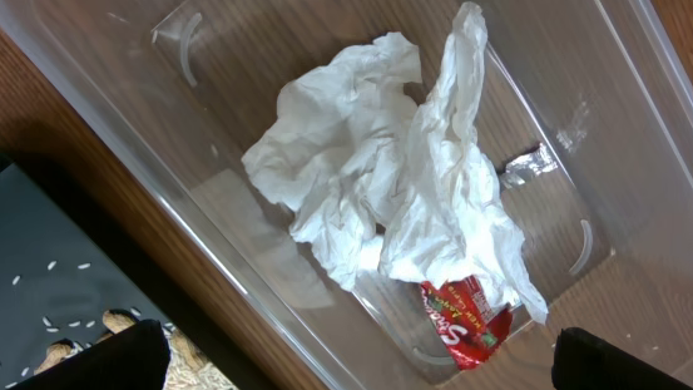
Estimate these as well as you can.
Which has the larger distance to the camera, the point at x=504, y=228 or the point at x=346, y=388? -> point at x=346, y=388
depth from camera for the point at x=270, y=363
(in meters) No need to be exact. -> 0.27
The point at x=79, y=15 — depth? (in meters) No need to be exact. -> 0.22
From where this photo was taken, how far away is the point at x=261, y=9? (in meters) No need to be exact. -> 0.23
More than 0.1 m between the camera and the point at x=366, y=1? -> Yes
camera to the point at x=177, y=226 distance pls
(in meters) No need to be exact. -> 0.25
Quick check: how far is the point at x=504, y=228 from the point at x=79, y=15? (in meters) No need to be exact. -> 0.24
